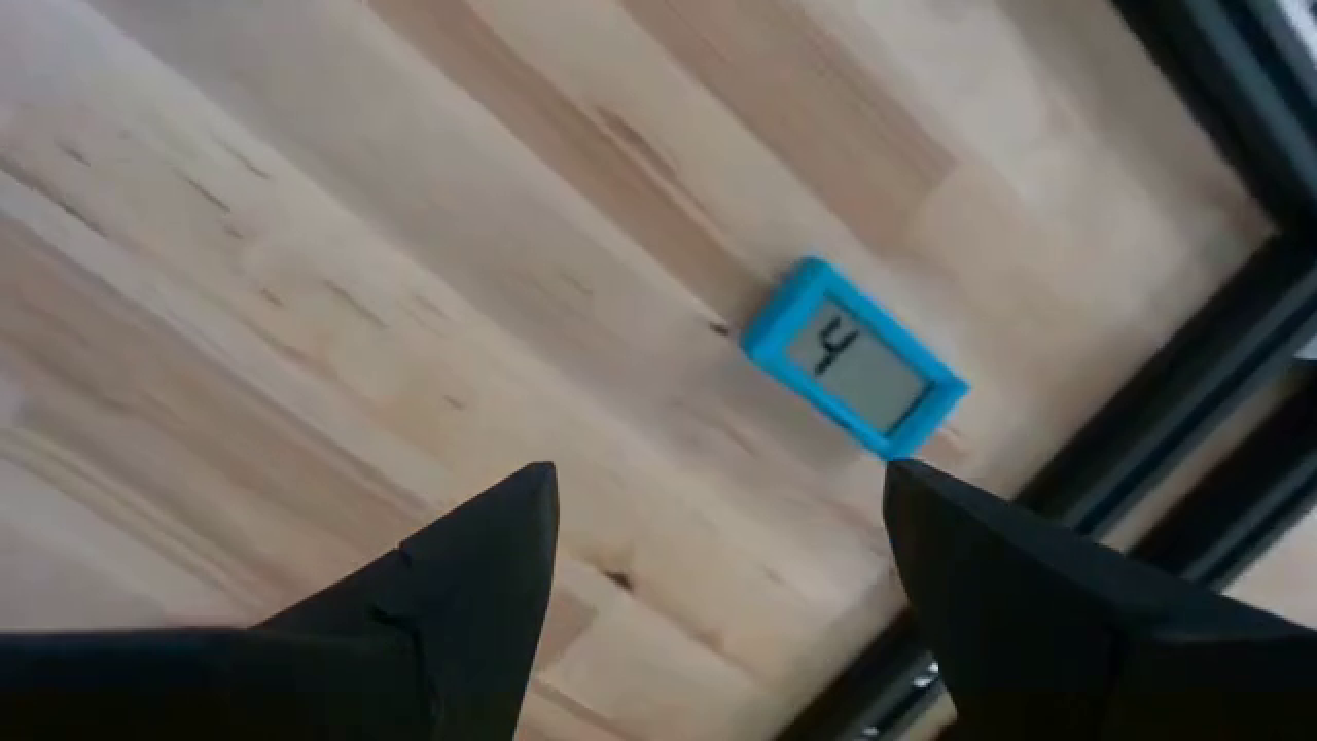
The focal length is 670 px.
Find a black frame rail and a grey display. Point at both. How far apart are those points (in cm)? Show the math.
Black frame rail: at (1215, 402), depth ~ 20.9 cm
Grey display: at (852, 385), depth ~ 19.8 cm
Gap in the image plane ~ 11.8 cm
Depth gap = 20.9 - 19.8 = 1.1 cm
Total distance = sqrt(gap in the image plane**2 + depth gap**2) = sqrt(11.8**2 + 1.1**2) = 11.9 cm
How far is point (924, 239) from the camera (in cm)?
20.0
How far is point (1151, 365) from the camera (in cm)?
22.1
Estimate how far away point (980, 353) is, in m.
0.213
